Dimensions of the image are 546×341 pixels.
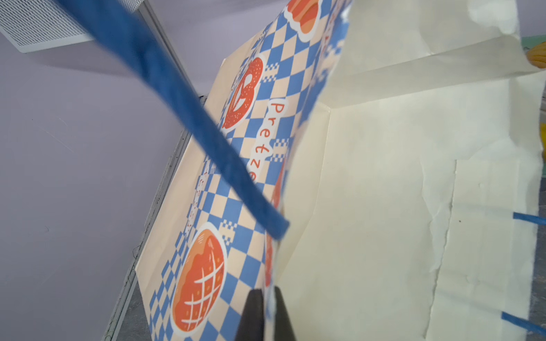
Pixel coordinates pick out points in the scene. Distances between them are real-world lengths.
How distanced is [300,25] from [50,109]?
39.9 cm

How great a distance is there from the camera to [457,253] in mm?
213

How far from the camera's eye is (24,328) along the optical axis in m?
0.292

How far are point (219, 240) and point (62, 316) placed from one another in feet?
1.312

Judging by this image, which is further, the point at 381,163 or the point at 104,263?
the point at 104,263

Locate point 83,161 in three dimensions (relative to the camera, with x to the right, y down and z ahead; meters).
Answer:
(-0.320, -0.014, 0.375)

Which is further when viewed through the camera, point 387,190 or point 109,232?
point 109,232

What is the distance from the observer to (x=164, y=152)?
0.563 metres

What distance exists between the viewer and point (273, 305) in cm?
7.0

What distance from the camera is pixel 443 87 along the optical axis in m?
0.214

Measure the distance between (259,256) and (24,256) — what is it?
15.16 inches

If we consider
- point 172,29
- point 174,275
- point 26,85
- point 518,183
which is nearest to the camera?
point 174,275

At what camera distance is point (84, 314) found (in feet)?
1.198

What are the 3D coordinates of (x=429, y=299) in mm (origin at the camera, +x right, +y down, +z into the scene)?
(136, 105, 212)

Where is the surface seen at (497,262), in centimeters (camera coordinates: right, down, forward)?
(18.1, 7.0, 20.0)

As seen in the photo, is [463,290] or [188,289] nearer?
[188,289]

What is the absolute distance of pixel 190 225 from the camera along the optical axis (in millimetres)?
148

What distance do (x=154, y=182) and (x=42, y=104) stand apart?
246 millimetres

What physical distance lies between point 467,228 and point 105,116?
1.774 ft

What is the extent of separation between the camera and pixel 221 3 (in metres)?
0.494

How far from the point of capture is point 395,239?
0.239 m

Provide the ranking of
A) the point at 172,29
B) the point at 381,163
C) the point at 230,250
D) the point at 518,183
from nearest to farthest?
the point at 230,250, the point at 518,183, the point at 381,163, the point at 172,29

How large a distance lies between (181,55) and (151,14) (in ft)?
0.337
